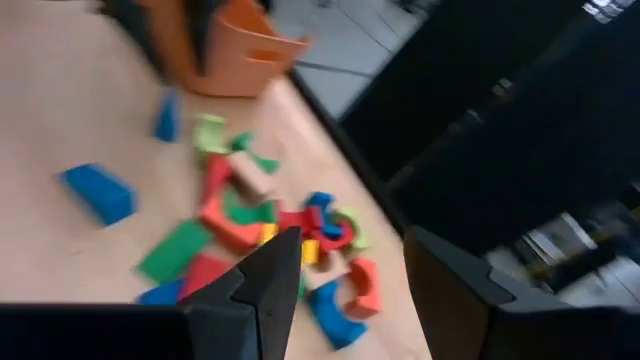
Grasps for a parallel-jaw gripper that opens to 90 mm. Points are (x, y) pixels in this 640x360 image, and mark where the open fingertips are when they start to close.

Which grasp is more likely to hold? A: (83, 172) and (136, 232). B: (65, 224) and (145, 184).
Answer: B

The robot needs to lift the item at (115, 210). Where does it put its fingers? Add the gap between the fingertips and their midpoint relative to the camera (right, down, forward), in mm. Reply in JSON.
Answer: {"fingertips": [[69, 205], [126, 180]], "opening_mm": 51, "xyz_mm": [-199, 10, 287]}

